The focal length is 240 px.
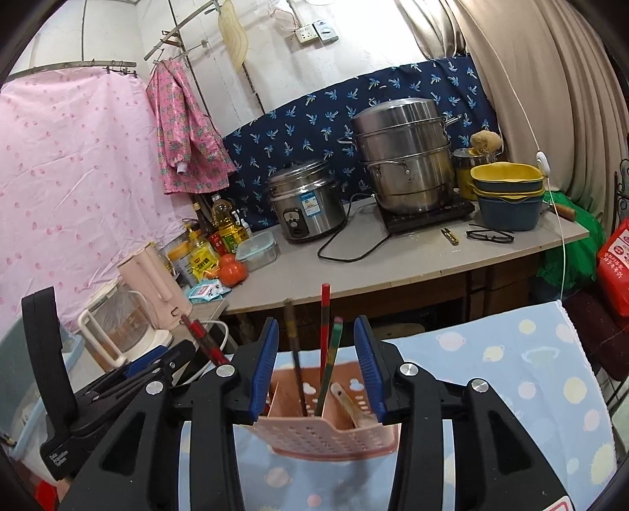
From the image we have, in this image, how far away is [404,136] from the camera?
0.54 metres

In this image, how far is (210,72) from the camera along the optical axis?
0.88m

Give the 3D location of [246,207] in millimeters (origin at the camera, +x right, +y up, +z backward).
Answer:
(-356, 290, -1183)

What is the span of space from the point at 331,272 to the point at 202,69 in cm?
125.2

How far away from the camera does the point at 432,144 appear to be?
0.55 meters

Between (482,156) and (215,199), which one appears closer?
(482,156)

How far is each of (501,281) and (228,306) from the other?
0.83 m

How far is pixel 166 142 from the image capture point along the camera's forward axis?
790 mm

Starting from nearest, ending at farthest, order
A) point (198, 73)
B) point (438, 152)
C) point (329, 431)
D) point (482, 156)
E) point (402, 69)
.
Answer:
point (329, 431) → point (438, 152) → point (482, 156) → point (402, 69) → point (198, 73)

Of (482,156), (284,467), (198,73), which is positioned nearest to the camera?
(284,467)

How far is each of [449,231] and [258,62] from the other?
3.669 feet

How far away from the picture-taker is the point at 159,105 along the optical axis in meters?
0.76

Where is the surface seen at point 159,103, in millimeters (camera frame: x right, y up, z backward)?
(-718, 738, -756)

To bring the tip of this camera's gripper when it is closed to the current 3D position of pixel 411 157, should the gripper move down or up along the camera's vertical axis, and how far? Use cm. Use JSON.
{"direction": "up", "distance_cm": 31.7}

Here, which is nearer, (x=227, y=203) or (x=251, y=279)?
(x=251, y=279)

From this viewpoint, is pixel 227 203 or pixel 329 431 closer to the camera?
pixel 329 431

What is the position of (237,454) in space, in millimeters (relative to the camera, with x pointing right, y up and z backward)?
(-129, -311, -294)

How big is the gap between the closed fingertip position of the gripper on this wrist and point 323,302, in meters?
0.09

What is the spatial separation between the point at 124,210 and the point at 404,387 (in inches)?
40.77

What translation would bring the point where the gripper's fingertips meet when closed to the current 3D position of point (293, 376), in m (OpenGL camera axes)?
(-0.028, -0.093, -0.130)

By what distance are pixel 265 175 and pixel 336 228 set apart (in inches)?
18.14

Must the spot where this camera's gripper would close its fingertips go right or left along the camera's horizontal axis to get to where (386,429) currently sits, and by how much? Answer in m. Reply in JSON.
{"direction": "right", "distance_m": 0.073}

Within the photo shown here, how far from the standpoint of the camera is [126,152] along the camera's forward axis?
0.72 metres

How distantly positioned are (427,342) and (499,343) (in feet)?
0.43

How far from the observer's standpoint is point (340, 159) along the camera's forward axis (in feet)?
3.17

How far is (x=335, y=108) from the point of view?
2.746 ft

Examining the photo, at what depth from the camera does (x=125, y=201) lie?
2.358 feet
